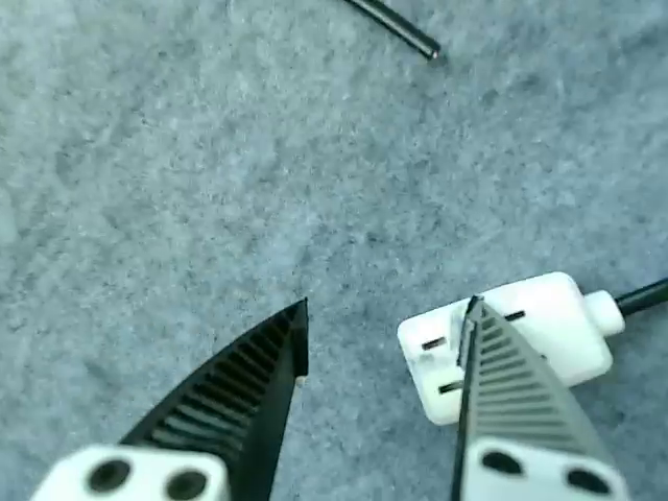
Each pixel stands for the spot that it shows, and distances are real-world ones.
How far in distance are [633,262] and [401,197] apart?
67mm

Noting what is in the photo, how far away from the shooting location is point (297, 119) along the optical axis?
0.429 ft

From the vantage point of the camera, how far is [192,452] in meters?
0.08

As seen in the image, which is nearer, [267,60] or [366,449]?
[267,60]

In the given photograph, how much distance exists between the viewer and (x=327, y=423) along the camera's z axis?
0.16 meters

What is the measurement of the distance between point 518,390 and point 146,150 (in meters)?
0.12

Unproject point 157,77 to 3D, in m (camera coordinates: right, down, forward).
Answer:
(-0.049, -0.048, 0.132)

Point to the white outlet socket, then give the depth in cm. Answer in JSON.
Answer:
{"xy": [543, 329], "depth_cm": 12.4}

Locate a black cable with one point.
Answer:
(642, 297)

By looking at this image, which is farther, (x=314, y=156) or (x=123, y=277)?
(x=123, y=277)

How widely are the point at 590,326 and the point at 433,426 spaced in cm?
6.1

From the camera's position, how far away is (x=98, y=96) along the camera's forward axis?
136mm

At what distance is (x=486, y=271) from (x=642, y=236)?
4.2cm

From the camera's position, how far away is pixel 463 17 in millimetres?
118

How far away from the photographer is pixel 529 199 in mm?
130

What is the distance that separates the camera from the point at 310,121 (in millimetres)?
130

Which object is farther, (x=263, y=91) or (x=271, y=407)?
(x=263, y=91)

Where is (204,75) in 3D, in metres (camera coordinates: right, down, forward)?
(-0.036, -0.048, 0.130)

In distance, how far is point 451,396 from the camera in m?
0.13

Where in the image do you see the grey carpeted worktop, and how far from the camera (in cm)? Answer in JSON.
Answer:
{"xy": [189, 177], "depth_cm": 14.0}
